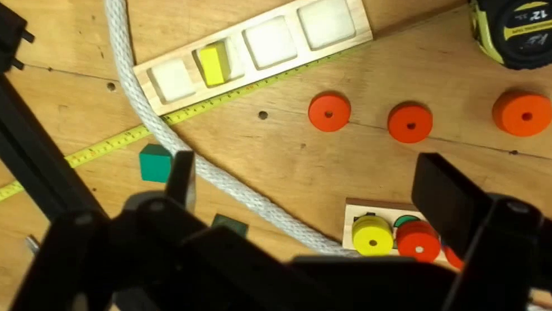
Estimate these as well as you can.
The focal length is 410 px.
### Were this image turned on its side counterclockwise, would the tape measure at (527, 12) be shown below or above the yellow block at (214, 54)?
above

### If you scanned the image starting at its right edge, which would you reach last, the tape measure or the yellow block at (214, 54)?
the yellow block

